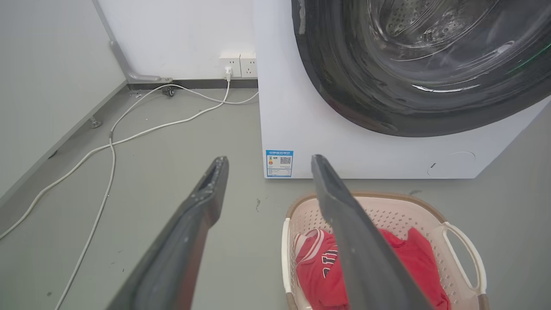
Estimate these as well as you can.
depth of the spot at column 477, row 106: 37 cm
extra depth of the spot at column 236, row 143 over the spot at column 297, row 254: 33 cm
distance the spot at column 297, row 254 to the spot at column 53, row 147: 88 cm
